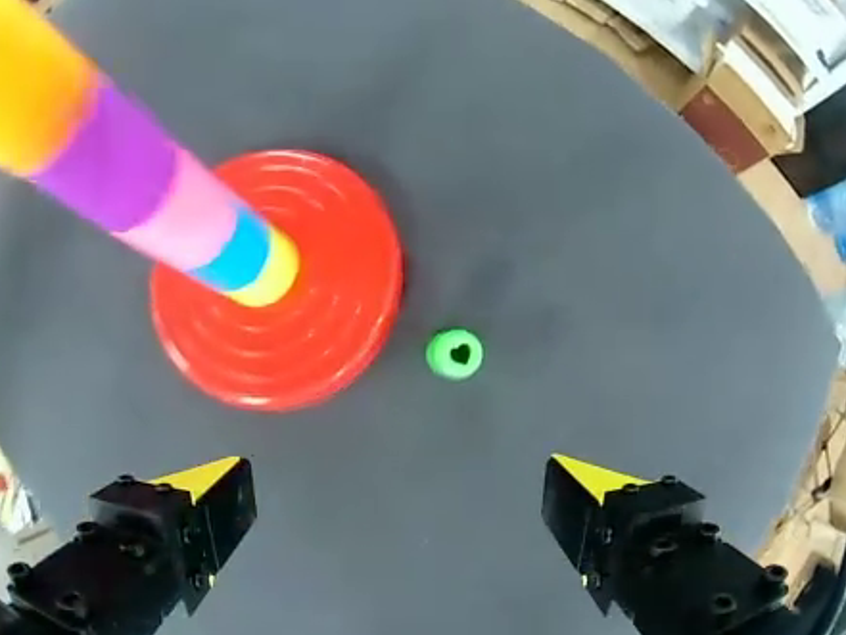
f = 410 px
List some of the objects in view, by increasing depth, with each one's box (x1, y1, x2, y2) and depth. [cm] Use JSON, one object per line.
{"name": "green bead", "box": [426, 328, 485, 380], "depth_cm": 23.3}
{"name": "red plate", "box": [150, 150, 403, 411], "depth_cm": 23.7}
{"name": "cardboard box", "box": [606, 13, 654, 54], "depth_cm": 105.1}

